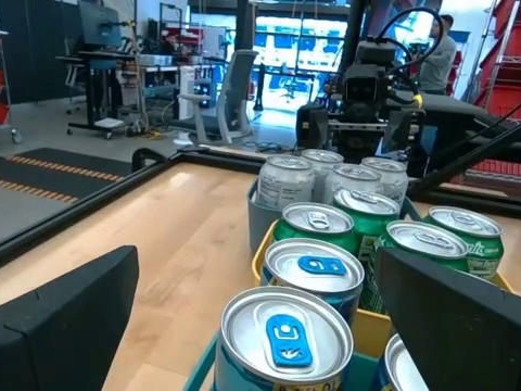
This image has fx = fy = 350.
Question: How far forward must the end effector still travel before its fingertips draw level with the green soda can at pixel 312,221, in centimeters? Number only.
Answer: 16

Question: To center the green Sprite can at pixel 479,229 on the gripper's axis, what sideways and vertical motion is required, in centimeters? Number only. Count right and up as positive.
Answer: [19, -7]

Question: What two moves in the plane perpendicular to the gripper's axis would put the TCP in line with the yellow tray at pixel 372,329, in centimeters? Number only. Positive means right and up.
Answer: [9, -12]

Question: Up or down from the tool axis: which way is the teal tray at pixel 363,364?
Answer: down

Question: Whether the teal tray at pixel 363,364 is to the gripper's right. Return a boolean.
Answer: True

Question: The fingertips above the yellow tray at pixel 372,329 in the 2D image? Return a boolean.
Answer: True

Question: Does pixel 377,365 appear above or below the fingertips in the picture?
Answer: Below

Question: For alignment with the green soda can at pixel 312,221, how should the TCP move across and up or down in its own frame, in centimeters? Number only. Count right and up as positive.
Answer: [5, -5]

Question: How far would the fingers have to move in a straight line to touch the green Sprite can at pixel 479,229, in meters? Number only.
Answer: 0.26

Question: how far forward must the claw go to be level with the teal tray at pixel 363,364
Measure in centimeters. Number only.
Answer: 11

